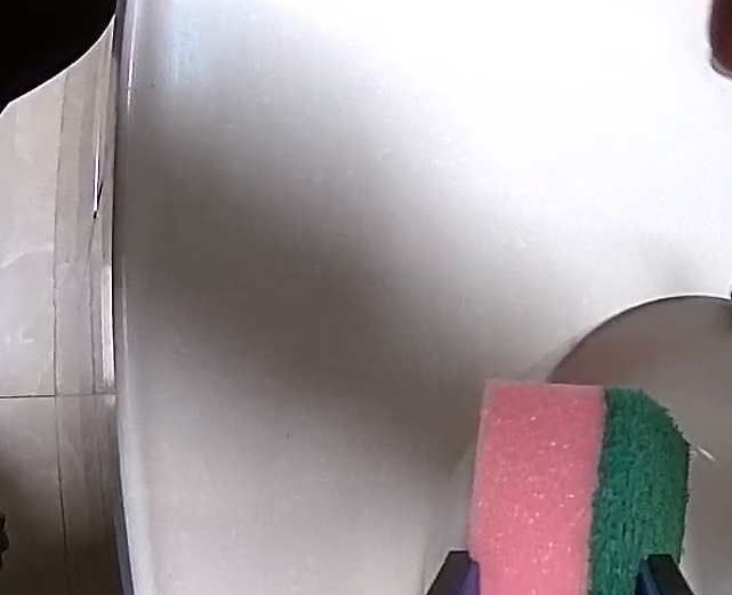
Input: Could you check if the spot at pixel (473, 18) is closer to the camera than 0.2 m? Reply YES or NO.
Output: NO
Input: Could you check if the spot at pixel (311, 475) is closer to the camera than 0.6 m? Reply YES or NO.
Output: YES
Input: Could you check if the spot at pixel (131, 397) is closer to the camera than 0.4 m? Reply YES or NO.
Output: YES
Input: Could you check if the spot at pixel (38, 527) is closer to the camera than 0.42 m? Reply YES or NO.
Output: NO
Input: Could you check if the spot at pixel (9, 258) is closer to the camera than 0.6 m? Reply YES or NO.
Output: NO
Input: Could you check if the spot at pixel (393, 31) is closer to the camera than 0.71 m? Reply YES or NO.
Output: YES
